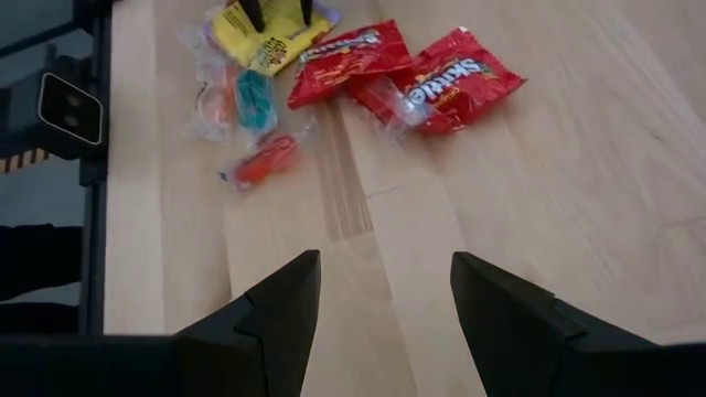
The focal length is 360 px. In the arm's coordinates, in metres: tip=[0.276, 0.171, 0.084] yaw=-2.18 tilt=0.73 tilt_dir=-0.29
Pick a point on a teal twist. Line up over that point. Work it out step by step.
Teal twist: at (254, 102)
Spot straight below the gripper: (420, 288)
Offset right in the picture ≈ -0.106 m
Offset up in the picture ≈ 0.126 m
Picture right, in the arm's axes = (cos(yaw), sin(yaw)) = (cos(-2.18), sin(-2.18)) = (-0.572, -0.820)
Picture up, in the arm's axes = (-sin(yaw), cos(yaw)) = (0.820, -0.572)
Move = offset right * picture right + offset up * picture up = -0.106 * (-0.572, -0.820) + 0.126 * (0.820, -0.572) = (0.164, 0.015) m
Goal = tip + move = (0.276, 0.171) + (0.164, 0.015) = (0.440, 0.186) m
Length of the move = sqrt(0.164^2 + 0.015^2) = 0.165 m
Already lined up (within 0.02 m)? 0.165 >= 0.02, so no
